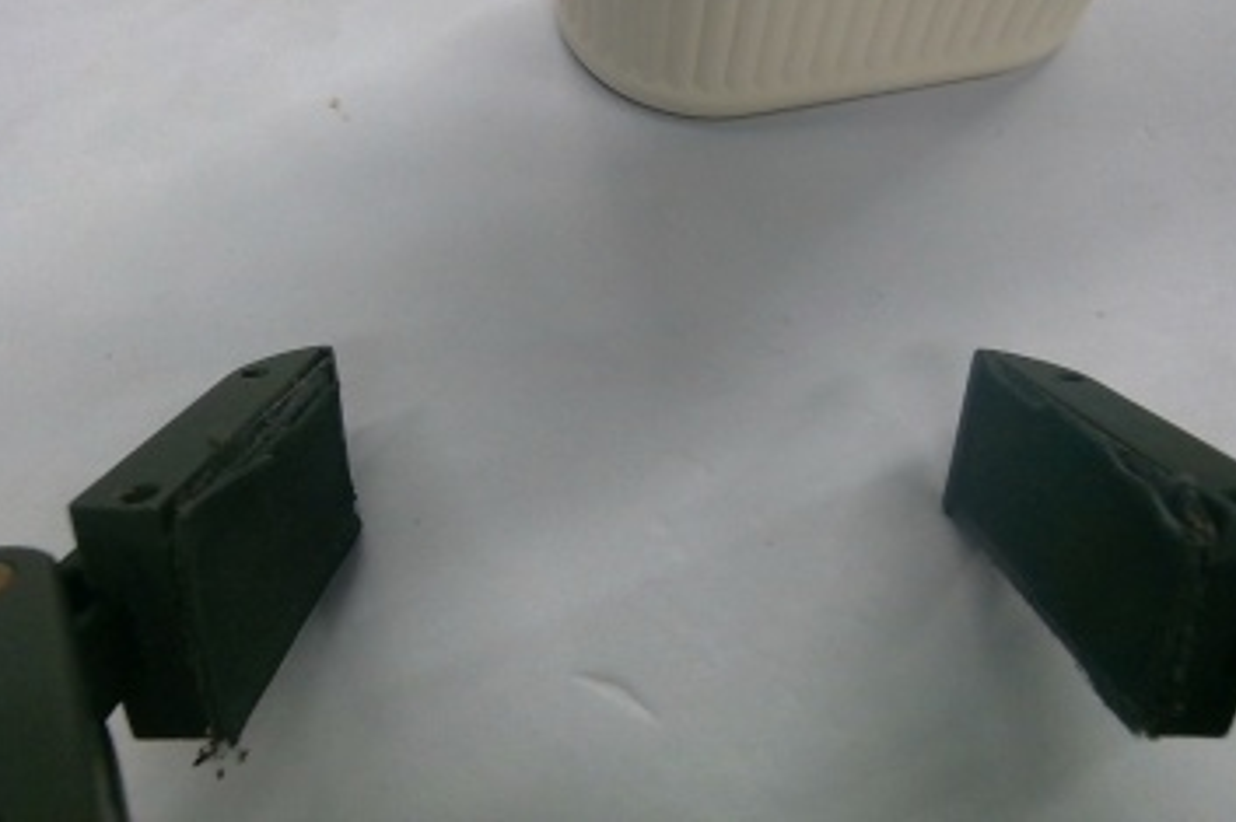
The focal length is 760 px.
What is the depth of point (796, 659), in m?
0.095
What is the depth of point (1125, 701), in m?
0.068
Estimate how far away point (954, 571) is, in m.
0.100
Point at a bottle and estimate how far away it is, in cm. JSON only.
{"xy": [814, 40], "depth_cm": 11.8}
